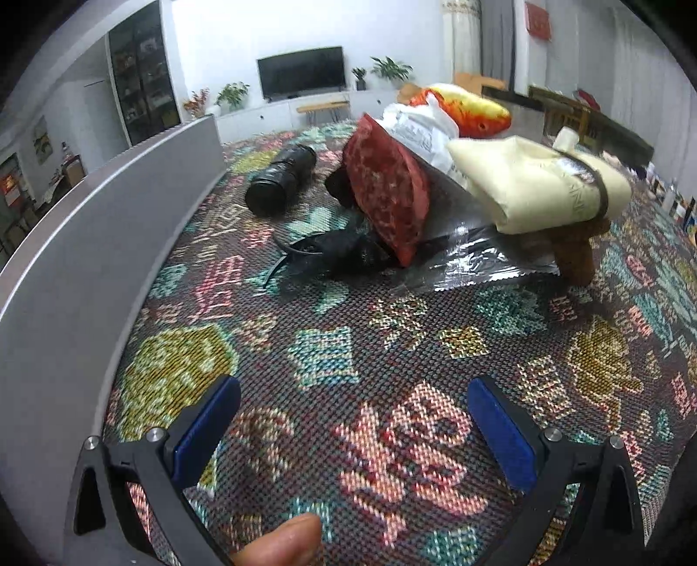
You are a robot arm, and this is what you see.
Give me the range from the camera to point (440, 78).
(A) 203.0 centimetres (B) 343.3 centimetres
=> (A)
Compared with point (328, 525), is point (512, 379) closer to the camera?
(A) Yes (B) No
=> (B)
please estimate depth for point (305, 478)
(A) 5.1 centimetres (B) 9.6 centimetres (C) 18.0 centimetres (D) 33.7 centimetres
=> (B)
Which has more distance from the camera: point (546, 241) or point (249, 119)?
(A) point (546, 241) (B) point (249, 119)
=> (B)
Find the depth of point (347, 191).
(A) 20.7 centimetres (B) 41.0 centimetres
=> (A)
Estimate, in the real 3D scene, the distance from point (546, 241) to point (440, 78).
(A) 314.9 centimetres (B) 151.6 centimetres
=> (A)
